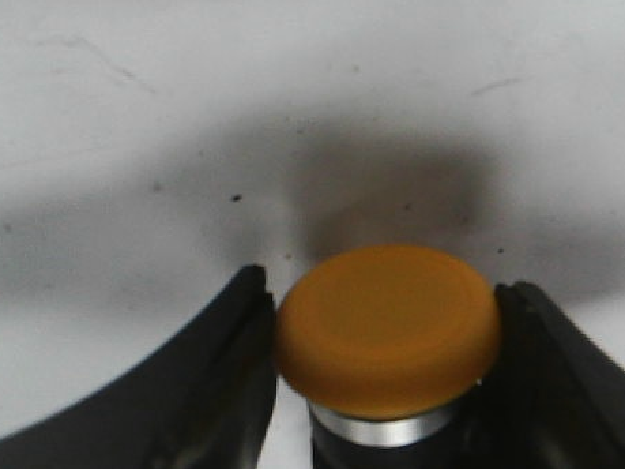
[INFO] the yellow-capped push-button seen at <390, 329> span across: 4 centimetres
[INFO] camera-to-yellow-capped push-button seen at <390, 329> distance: 10 centimetres
